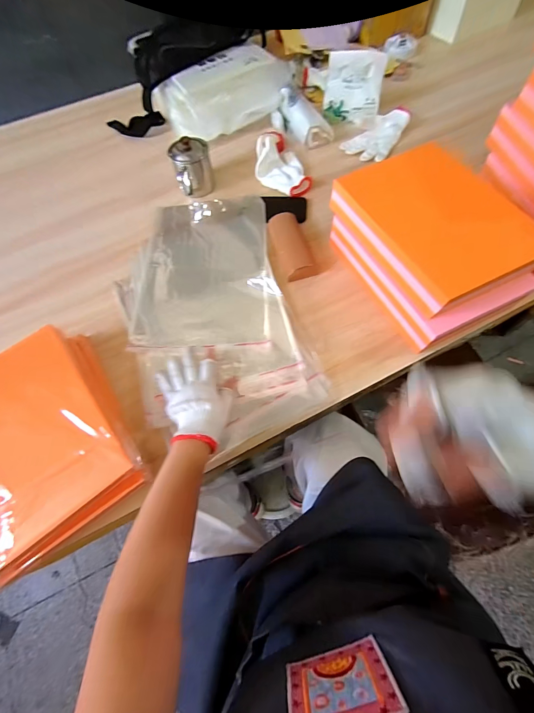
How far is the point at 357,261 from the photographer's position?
1.924ft

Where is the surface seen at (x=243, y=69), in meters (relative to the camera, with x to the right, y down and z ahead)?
(-0.059, -0.717, 0.793)

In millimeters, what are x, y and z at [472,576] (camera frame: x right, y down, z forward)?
(683, 728, 1052)

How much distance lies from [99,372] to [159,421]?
149 mm

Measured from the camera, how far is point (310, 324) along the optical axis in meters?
0.59

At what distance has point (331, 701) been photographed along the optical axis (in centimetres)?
22.9

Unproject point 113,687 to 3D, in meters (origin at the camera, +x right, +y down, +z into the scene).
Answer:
(-0.125, 0.269, 0.258)

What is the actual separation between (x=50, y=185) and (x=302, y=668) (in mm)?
968

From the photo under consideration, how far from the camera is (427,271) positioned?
1.743 ft

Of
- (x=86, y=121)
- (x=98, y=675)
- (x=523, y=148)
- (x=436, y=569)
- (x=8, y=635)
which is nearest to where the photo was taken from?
(x=98, y=675)

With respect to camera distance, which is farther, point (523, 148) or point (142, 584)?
point (523, 148)

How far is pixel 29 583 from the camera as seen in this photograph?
1076 millimetres

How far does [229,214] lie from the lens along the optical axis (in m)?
0.72

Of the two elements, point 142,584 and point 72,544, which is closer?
point 142,584

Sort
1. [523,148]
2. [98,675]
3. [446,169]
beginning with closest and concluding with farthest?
[98,675], [446,169], [523,148]

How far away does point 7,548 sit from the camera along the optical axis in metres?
0.38

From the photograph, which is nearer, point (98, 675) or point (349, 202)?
point (98, 675)

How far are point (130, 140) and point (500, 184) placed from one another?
860 millimetres

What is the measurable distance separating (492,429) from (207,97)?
935 millimetres

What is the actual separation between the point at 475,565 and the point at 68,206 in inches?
48.56

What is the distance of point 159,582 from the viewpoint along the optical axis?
0.32 metres

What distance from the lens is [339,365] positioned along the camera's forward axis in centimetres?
54.5

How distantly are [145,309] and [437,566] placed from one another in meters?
0.63
